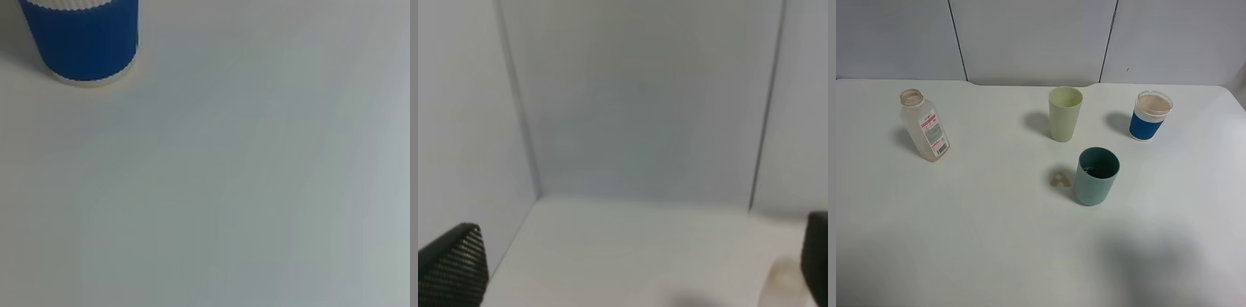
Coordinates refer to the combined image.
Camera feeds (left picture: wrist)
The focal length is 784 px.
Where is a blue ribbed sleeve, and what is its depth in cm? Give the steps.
Pixel: (85, 40)
Edges: (37, 42), (138, 27)
Apparent size = √((138 - 37)² + (42 - 27)²) = 102 px
True size ≈ 5.7 cm
Distance = focal length · true size / apparent size = 784 · 5.7 / 102 = 43.8 cm
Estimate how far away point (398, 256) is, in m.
0.393
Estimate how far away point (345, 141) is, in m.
0.439
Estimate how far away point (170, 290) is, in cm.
37.8
